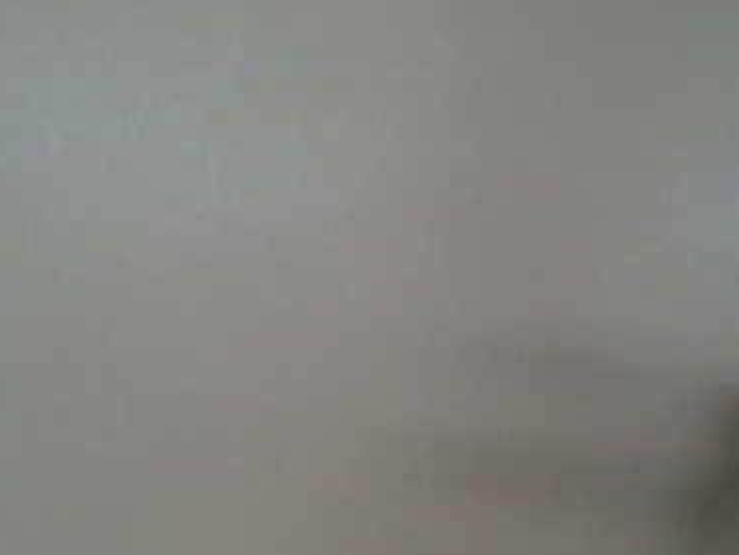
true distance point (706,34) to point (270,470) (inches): 19.2
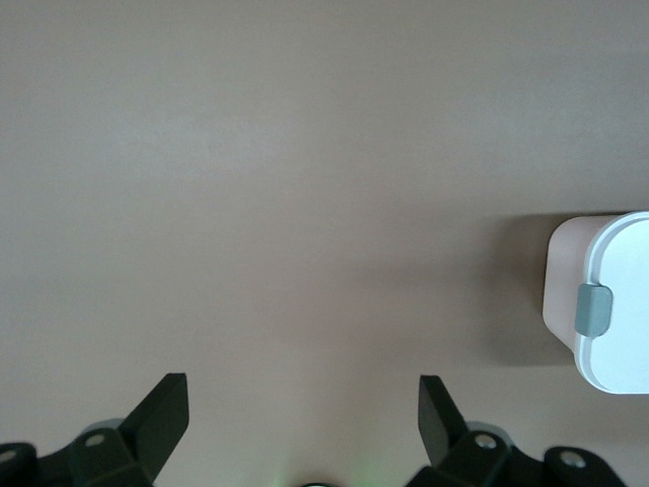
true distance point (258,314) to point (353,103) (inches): 14.2
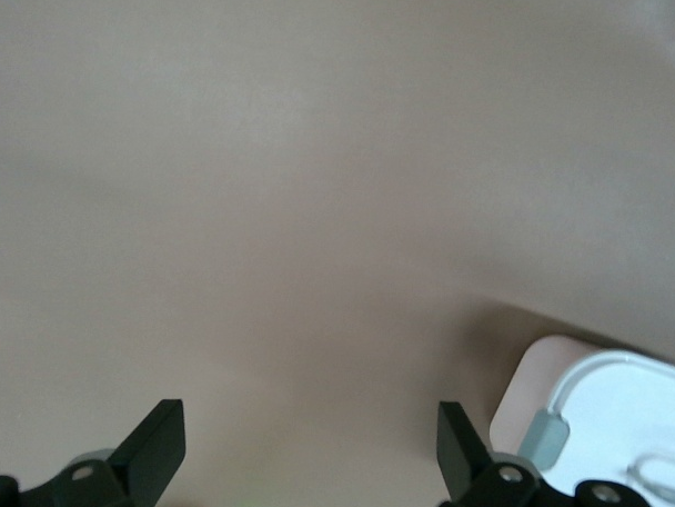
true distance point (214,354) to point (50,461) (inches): 13.1
